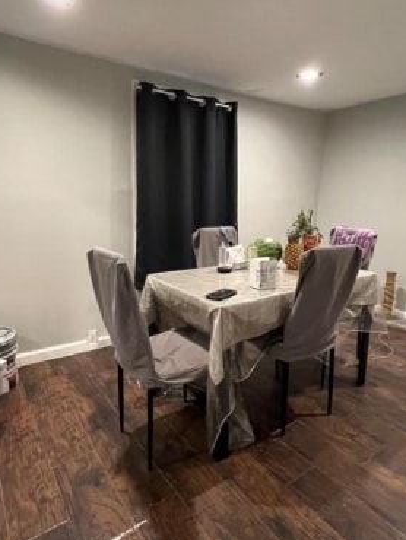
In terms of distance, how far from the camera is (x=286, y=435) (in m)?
1.90

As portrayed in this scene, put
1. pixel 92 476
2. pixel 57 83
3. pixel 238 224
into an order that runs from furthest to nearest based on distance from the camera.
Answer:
pixel 238 224 > pixel 57 83 > pixel 92 476

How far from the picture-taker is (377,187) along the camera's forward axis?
12.7ft

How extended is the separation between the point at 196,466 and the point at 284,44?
104 inches

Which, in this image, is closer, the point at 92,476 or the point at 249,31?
the point at 92,476

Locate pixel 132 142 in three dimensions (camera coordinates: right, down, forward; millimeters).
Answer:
(-581, -1060, 2960)

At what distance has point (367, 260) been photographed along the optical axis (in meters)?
2.65

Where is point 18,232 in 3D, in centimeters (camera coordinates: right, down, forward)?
(-132, -26, 258)

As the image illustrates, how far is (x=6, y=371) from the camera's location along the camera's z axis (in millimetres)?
2304

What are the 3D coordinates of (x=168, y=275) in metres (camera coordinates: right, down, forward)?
(-0.20, 0.03, 2.15)

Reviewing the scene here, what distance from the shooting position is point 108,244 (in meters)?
2.99

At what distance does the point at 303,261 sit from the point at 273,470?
1.00m

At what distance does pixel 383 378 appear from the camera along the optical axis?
2504 millimetres

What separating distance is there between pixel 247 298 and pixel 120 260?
0.63 meters

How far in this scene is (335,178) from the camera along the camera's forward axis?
4.35 metres

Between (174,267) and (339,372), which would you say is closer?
(339,372)

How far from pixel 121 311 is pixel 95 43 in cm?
201

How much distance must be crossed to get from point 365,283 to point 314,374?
84 cm

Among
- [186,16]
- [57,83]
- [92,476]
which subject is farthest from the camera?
[57,83]

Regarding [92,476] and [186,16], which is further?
[186,16]

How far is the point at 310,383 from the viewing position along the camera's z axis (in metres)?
2.48

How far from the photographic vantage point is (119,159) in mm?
2933

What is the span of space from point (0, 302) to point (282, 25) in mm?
2629
